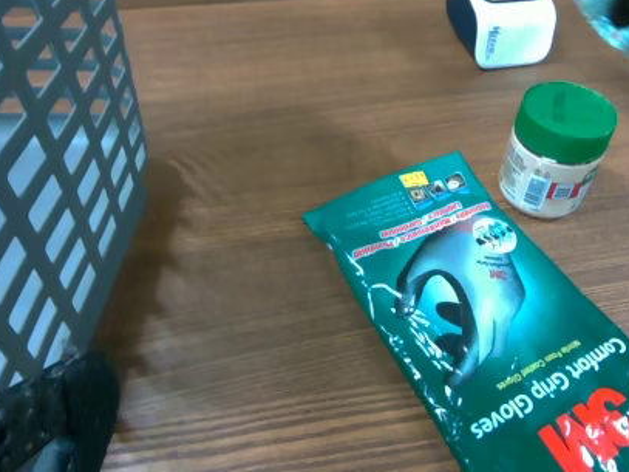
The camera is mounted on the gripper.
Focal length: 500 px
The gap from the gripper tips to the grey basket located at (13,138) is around 18.0 centimetres.
